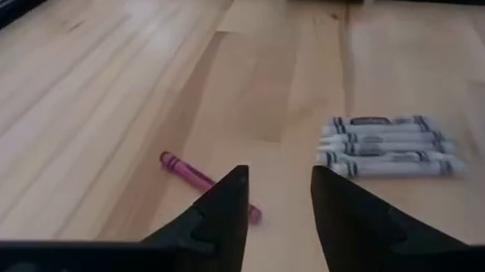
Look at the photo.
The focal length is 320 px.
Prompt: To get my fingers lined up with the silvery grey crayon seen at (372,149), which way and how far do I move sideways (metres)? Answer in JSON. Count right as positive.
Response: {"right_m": 0.069}

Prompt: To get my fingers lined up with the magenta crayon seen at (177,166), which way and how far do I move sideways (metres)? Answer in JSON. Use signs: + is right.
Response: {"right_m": -0.061}

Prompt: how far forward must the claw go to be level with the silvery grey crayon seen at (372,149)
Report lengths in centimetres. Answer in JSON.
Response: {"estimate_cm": 9.9}

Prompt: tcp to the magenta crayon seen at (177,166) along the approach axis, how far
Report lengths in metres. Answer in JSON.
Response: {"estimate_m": 0.091}

